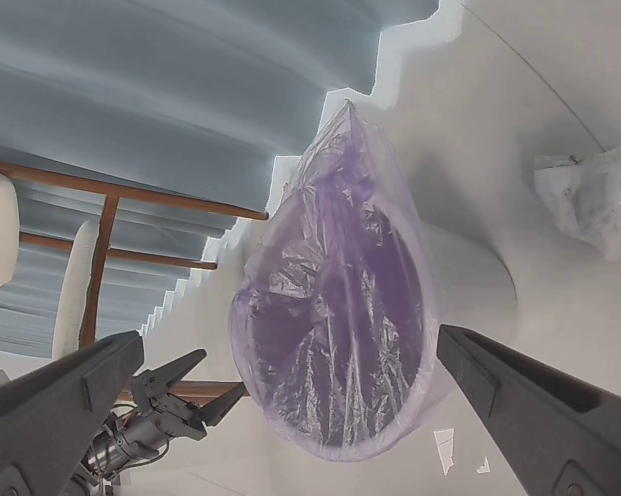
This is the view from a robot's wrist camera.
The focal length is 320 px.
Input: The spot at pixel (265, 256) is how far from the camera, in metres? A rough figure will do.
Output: Close to 0.33 metres.
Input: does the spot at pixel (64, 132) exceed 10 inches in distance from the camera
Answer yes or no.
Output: Yes
